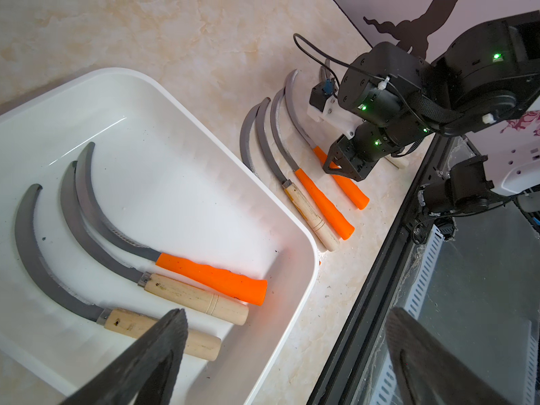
If the left and right halves of the photo were swapped, would the part of the white tray at (181, 196) end up in the left half? No.
Which way should a virtual pan shift the view, left or right, so that the white tray at (181, 196) drifts toward the centre? Left.
